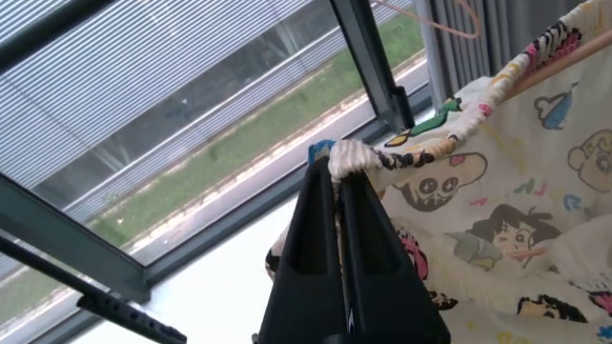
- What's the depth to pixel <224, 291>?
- Approximately 127.5cm.
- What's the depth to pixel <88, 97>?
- Approximately 102.2cm.
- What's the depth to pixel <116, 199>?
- Approximately 122.8cm.
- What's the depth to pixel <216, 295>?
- Approximately 127.7cm.
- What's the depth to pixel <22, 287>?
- Approximately 128.0cm.
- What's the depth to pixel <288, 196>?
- Approximately 141.1cm.
